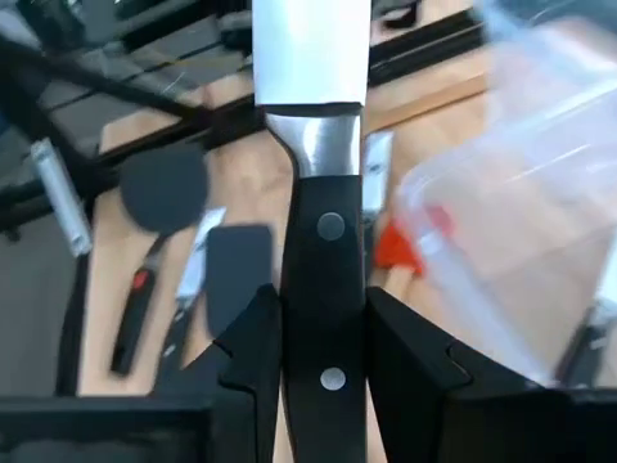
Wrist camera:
If I'm looking through this camera, how far away is the black-handled steel knife at (319, 193)? Roughly is fine. 88mm
What's the 3D distance the spot at pixel (396, 279) to the black-handled steel knife at (319, 193)? Roughly is fine. 325mm
Which one is more distant from the lens: the spot at pixel (28, 121) or the spot at pixel (235, 270)? the spot at pixel (28, 121)
Which one is more in the foreground, the spot at pixel (334, 381) or the spot at pixel (480, 255)? the spot at pixel (334, 381)
Estimate how far from the lens the spot at pixel (604, 317) is. Roughly is fine. 313mm
